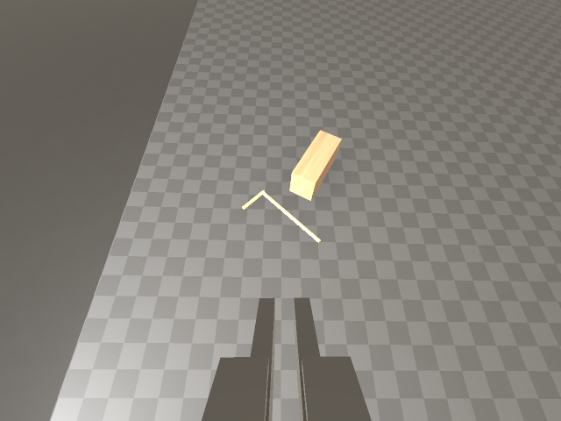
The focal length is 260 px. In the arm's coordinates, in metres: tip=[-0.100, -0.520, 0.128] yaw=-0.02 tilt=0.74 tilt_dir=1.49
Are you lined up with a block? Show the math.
Block: at (315, 165)
Spot straight below the gripper: (282, 320)
Gap right in the image ≈ 0.030 m
Gap up in the image ≈ 0.123 m
Image right, in the arm's axes = (cos(yaw), sin(yaw)) = (cos(-0.02), sin(-0.02)) = (1.000, -0.020)
Image up, in the arm's axes = (-sin(yaw), cos(yaw)) = (0.020, 1.000)
Move = gap right * image right + gap up * image up = 0.030 * (1.000, -0.020) + 0.123 * (0.020, 1.000) = (0.032, 0.122) m
New position = tip + move = (-0.100, -0.520) + (0.032, 0.122) = (-0.068, -0.398) m
Distance to move = sqrt(0.032^2 + 0.122^2) = 0.126 m
Lined up (within 0.02 m)? 0.126 >= 0.02, so no
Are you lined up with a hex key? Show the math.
Hex key: at (284, 210)
Spot straight below the gripper: (282, 320)
Gap right in the image ≈ 0.003 m
Gap up in the image ≈ 0.090 m
Image right, in the arm's axes = (cos(yaw), sin(yaw)) = (cos(-0.02), sin(-0.02)) = (1.000, -0.020)
Image up, in the arm's axes = (-sin(yaw), cos(yaw)) = (0.020, 1.000)
Move = gap right * image right + gap up * image up = 0.003 * (1.000, -0.020) + 0.090 * (0.020, 1.000) = (0.005, 0.090) m
New position = tip + move = (-0.100, -0.520) + (0.005, 0.090) = (-0.095, -0.430) m
Distance to move = sqrt(0.005^2 + 0.090^2) = 0.090 m
Lined up (within 0.02 m)? 0.090 >= 0.02, so no
